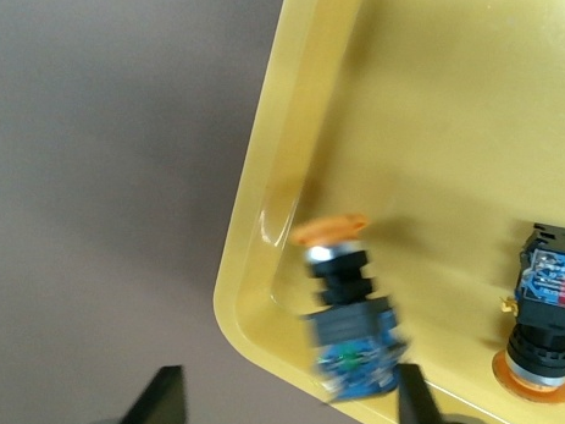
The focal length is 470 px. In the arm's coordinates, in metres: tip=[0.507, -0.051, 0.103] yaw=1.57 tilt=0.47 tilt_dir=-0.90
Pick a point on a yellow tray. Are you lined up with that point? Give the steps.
Yellow tray: at (482, 76)
Going straight down, the gripper lands at: (343, 295)
Error right in the image: about 0.046 m
Error up in the image: about 0.092 m
Image right, in the arm's axes = (cos(yaw), sin(yaw)) = (cos(1.57), sin(1.57)) = (0.001, 1.000)
Image up, in the arm's axes = (-sin(yaw), cos(yaw)) = (-1.000, 0.001)
Move = error right * image right + error up * image up = 0.046 * (0.001, 1.000) + 0.092 * (-1.000, 0.001) = (-0.092, 0.046) m
Goal = tip + move = (0.507, -0.051) + (-0.092, 0.046) = (0.415, -0.005) m
Length of the move = sqrt((-0.092)^2 + 0.046^2) = 0.103 m
Lined up (within 0.02 m)? 0.103 >= 0.02, so no
